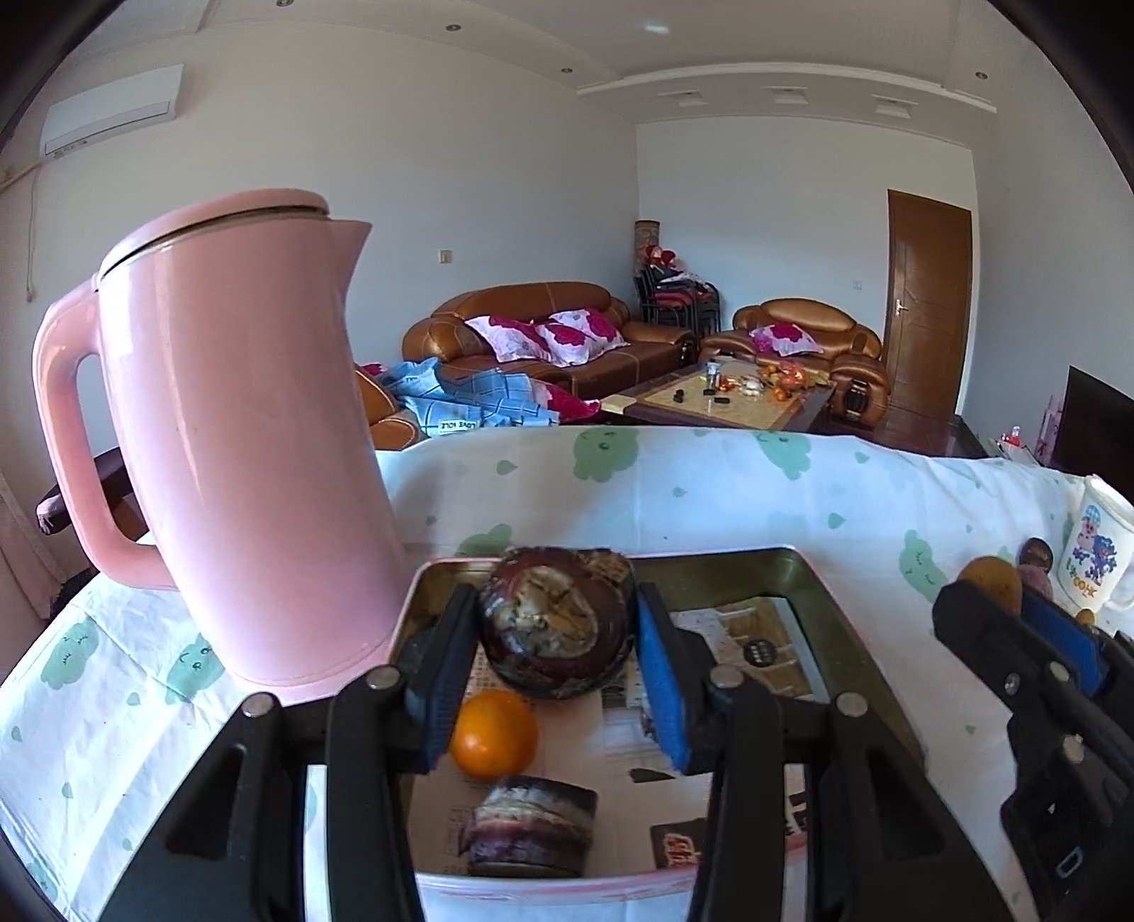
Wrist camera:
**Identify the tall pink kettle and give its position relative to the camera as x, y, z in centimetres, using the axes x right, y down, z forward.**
(-12.4, -1.2, 13.5)

